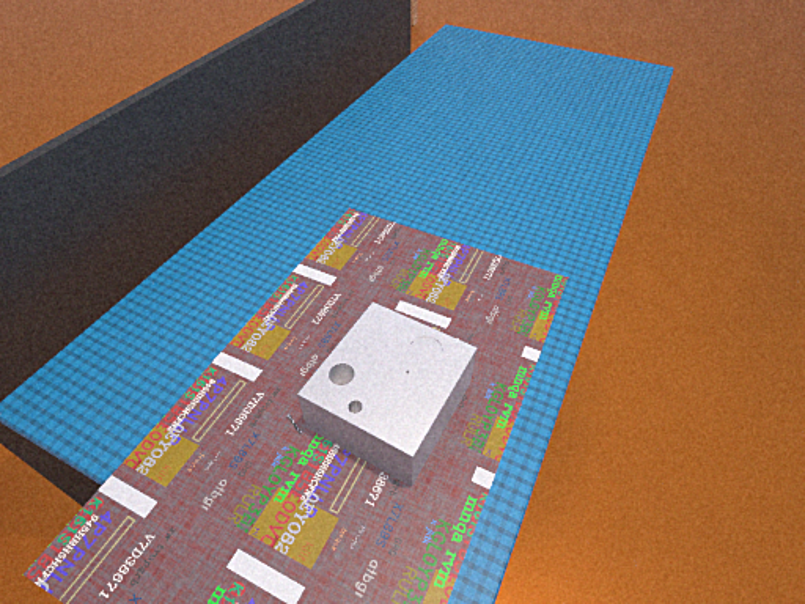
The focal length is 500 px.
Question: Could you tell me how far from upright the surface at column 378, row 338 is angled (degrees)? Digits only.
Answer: 90

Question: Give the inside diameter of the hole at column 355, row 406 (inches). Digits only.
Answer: 0.6

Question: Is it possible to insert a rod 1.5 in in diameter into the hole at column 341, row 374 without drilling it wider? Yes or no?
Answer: no

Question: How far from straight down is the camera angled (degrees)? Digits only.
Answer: 42

